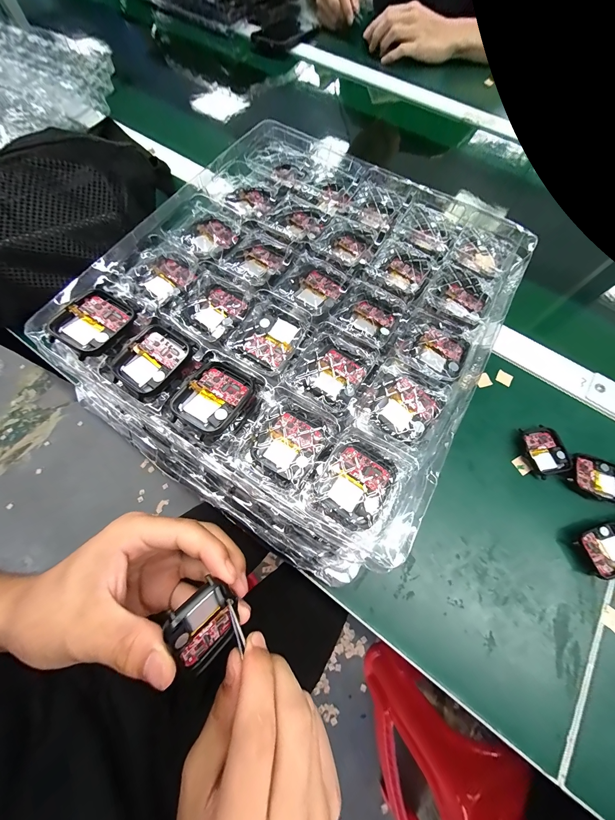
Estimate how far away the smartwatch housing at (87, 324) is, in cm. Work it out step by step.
Edges: (115, 299), (69, 347)
True span ~ 4.4 cm
Span in the image = sqrt((115 - 69)**2 + (347 - 299)**2) = 66 px
Focal length ~ 280 px
Distance = focal length * true span / span in the image = 280 * 4.4 / 66 = 18.7 cm
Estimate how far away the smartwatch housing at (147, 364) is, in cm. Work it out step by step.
Edges: (174, 334), (127, 387)
True span ~ 4.7 cm
Span in the image = sqrt((174 - 127)**2 + (387 - 334)**2) = 71 px
Distance = focal length * true span / span in the image = 280 * 4.7 / 71 = 18.5 cm
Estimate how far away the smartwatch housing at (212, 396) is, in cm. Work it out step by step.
Edges: (235, 369), (184, 424)
True span ~ 4.6 cm
Span in the image = sqrt((235 - 184)**2 + (424 - 369)**2) = 75 px
Distance = focal length * true span / span in the image = 280 * 4.6 / 75 = 17.2 cm
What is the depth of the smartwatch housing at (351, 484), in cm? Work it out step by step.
Edges: (373, 447), (332, 520)
True span ~ 4.7 cm
Span in the image = sqrt((373 - 332)**2 + (520 - 447)**2) = 84 px
Distance = focal length * true span / span in the image = 280 * 4.7 / 84 = 15.7 cm
